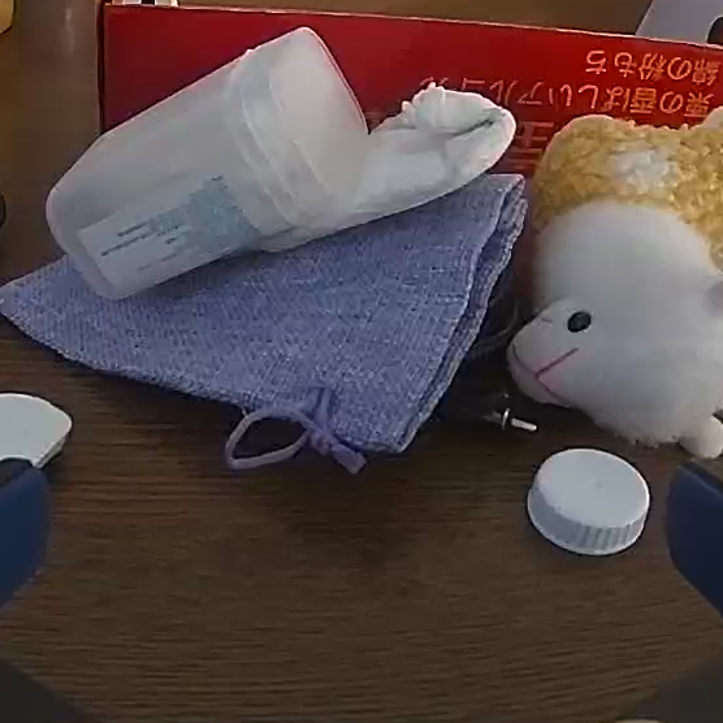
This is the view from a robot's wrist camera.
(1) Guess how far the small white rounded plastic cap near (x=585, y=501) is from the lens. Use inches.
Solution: 9 inches.
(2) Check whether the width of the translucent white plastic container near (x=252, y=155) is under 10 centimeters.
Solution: Yes.
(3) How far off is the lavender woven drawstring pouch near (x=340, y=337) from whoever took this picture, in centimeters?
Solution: 24 centimeters.
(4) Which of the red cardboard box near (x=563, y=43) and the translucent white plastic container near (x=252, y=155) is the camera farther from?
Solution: The red cardboard box.
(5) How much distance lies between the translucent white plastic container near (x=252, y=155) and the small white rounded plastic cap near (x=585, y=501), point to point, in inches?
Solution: 5 inches.
